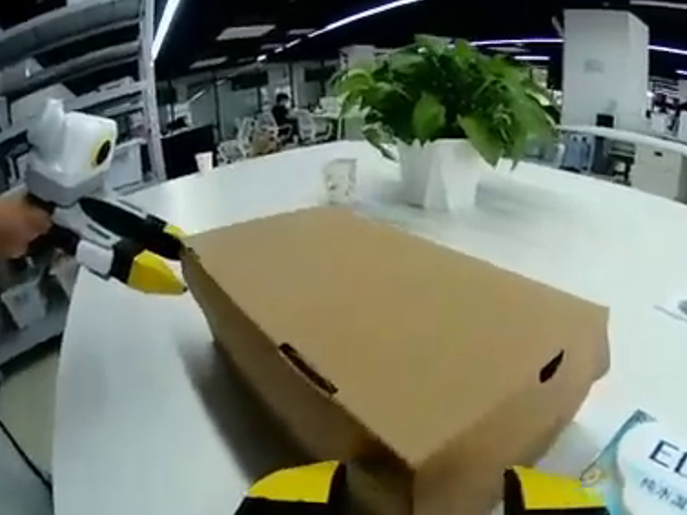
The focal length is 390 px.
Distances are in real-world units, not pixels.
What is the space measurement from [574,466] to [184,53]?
7205 millimetres

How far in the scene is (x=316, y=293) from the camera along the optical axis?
0.603 feet

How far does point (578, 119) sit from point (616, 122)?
0.557m

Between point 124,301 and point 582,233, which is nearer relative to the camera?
point 124,301

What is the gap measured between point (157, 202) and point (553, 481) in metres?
1.166

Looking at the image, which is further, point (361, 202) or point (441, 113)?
point (361, 202)

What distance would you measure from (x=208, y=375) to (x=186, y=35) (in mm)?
6388

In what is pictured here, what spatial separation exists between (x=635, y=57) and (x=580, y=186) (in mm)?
4934

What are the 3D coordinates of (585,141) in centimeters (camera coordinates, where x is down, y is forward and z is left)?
(-132.3, 338.0, -250.4)

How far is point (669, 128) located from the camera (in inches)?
135.95

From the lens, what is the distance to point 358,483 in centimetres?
12.4

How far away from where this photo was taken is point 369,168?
1083mm

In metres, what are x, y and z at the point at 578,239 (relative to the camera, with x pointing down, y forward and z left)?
(-0.033, 0.492, -0.343)

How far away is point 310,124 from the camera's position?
5969 millimetres

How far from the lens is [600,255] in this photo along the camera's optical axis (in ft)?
1.433

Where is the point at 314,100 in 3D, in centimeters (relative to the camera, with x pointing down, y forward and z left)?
(-270.8, 630.1, 59.8)

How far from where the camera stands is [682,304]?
302mm

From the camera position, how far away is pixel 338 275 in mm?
199

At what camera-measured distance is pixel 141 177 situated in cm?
201.9

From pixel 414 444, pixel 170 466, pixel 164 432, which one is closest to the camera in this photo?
pixel 414 444

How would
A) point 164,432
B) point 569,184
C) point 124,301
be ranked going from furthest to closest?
point 569,184 > point 124,301 > point 164,432

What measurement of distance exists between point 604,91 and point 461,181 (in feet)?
16.596
